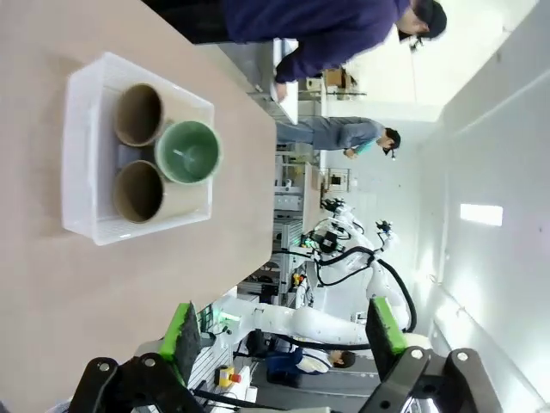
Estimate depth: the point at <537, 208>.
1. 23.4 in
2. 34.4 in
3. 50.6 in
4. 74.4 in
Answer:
4. 74.4 in
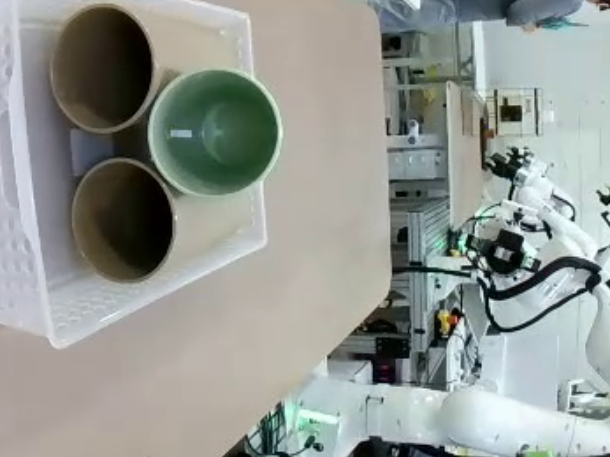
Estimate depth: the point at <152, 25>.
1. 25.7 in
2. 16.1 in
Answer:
2. 16.1 in
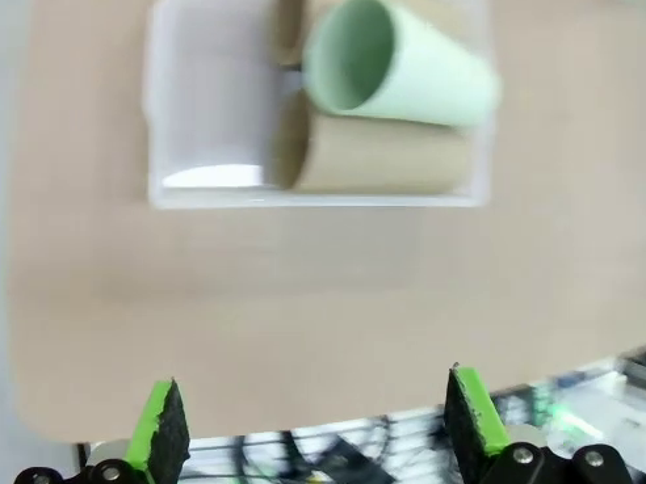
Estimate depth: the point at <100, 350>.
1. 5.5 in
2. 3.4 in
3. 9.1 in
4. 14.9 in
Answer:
4. 14.9 in
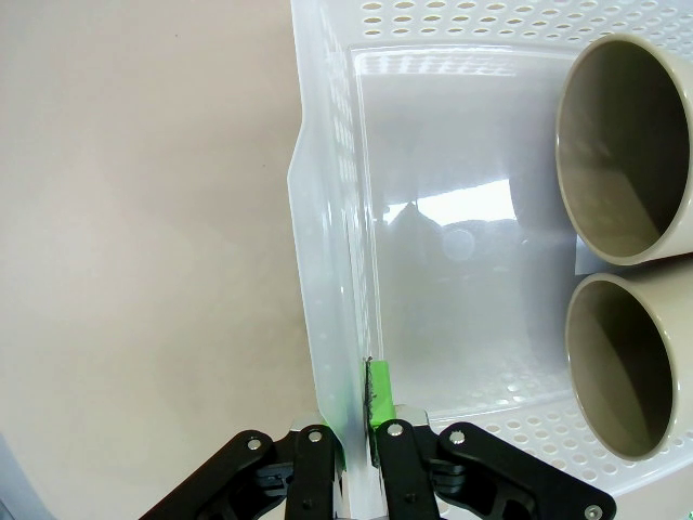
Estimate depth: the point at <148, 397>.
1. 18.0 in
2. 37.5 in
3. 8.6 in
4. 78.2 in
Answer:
3. 8.6 in
